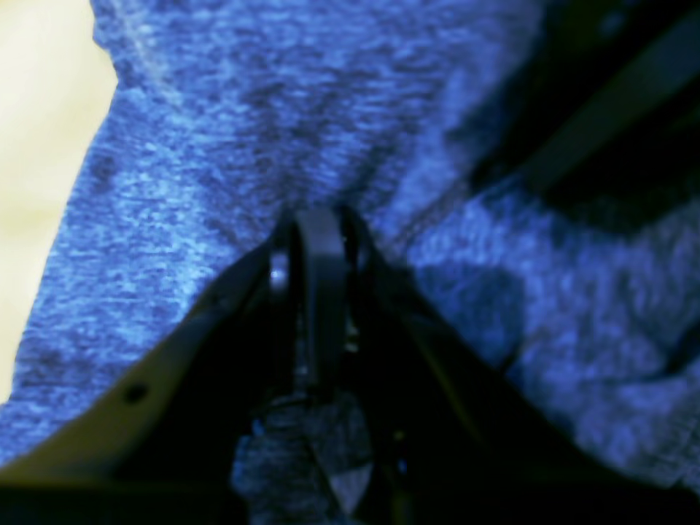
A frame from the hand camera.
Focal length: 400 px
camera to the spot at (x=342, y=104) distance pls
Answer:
101 millimetres
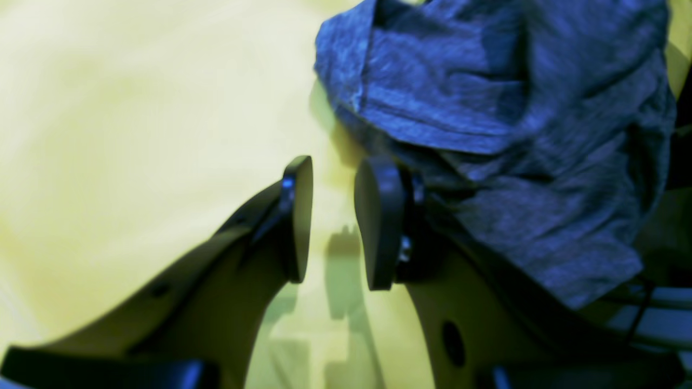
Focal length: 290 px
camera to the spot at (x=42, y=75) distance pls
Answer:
154 millimetres
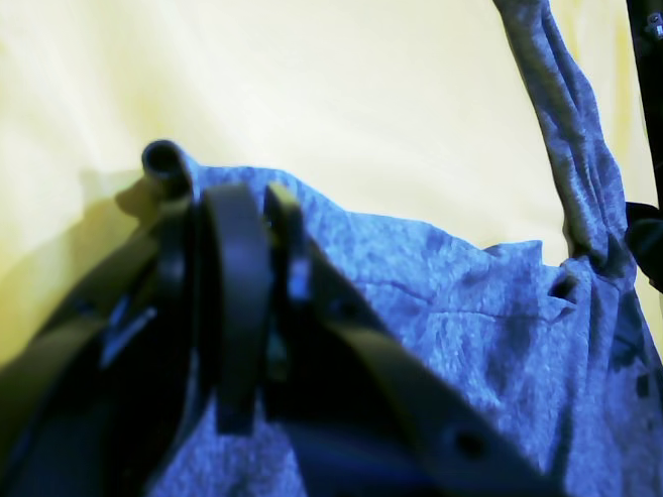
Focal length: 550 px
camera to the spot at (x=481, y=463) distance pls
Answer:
65 millimetres
